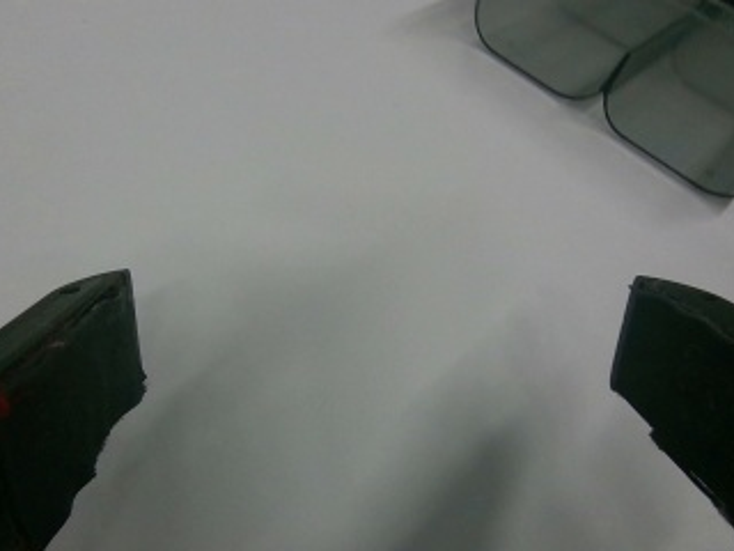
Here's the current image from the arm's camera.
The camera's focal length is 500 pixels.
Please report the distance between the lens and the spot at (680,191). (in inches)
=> That's 7.0 in.
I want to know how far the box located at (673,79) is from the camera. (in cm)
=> It's 21.5 cm away.
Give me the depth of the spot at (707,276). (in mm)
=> Roughly 159 mm from the viewpoint.
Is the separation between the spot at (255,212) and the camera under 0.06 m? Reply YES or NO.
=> NO
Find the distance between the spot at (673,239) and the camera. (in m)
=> Around 0.165 m.
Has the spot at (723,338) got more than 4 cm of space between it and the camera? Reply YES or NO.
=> YES
